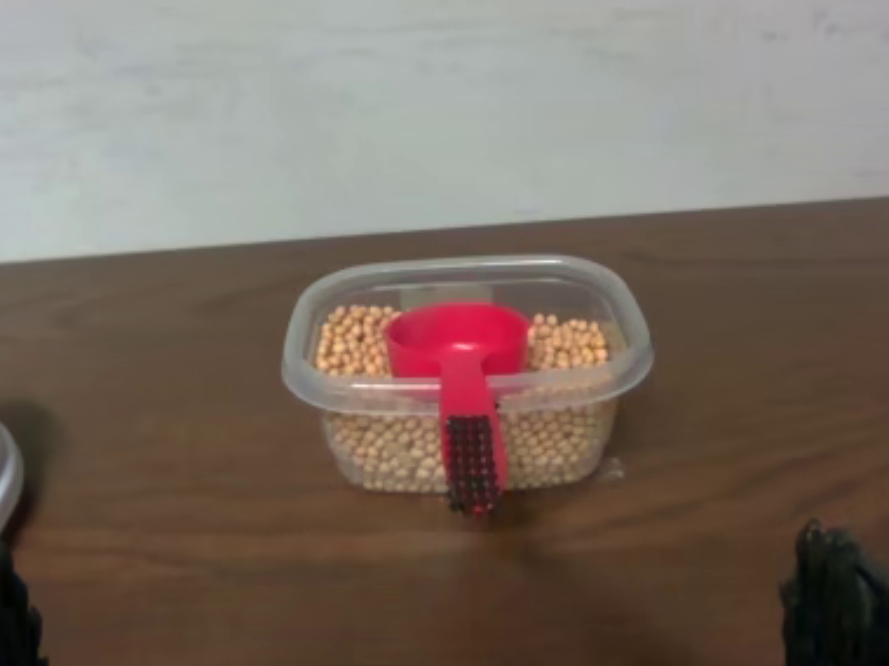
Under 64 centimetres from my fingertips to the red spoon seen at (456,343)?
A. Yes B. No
A. Yes
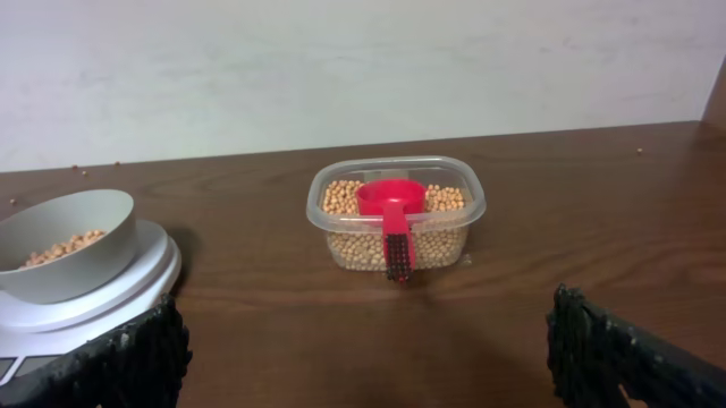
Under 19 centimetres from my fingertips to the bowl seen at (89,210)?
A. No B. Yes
A. No
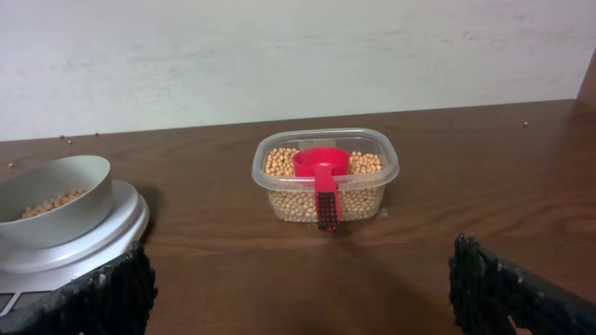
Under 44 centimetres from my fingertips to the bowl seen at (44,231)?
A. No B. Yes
B. Yes
